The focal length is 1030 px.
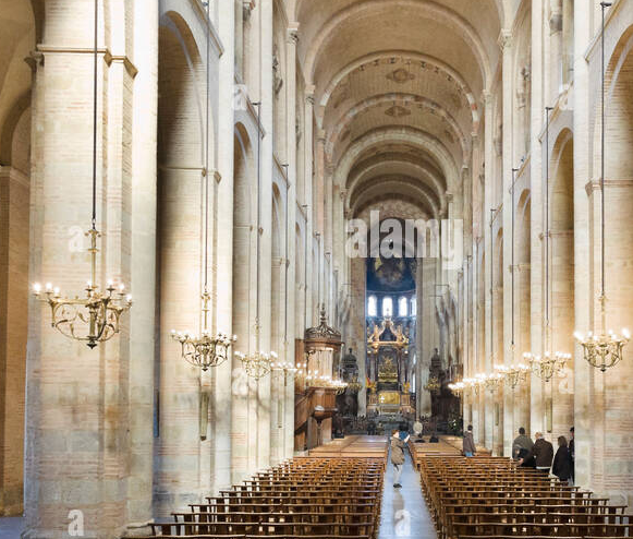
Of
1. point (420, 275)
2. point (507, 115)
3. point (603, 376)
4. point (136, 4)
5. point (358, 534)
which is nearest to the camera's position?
point (358, 534)

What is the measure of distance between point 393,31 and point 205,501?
2997 centimetres

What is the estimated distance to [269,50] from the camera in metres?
27.6

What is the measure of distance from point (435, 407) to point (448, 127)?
14.6 meters

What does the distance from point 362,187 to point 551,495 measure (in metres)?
53.6

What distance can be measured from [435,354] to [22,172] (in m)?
40.5

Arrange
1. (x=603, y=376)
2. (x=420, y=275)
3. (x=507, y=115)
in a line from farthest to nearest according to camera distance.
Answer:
(x=420, y=275) > (x=507, y=115) > (x=603, y=376)

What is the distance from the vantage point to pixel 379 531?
1673cm

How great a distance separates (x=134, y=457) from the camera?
48.9ft

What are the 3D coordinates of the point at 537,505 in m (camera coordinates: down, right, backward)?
(3.16, 2.96, -13.60)

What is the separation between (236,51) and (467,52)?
70.4 ft

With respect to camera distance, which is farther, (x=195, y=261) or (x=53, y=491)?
(x=195, y=261)

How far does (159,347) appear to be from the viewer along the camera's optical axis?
18733 mm

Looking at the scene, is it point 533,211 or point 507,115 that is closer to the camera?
point 533,211

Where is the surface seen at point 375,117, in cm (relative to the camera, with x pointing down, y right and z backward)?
(-800, 314, -5464)

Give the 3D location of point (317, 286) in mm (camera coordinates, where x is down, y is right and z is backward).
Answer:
(722, 82, -43898)

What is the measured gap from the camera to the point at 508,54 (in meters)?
33.4

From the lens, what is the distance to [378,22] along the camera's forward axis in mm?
42345

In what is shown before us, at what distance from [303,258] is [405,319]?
38108 mm

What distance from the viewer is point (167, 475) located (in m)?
18.4

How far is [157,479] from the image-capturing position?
18.5 metres

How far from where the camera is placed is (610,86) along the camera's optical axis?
1882 centimetres

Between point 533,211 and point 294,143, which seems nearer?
point 533,211
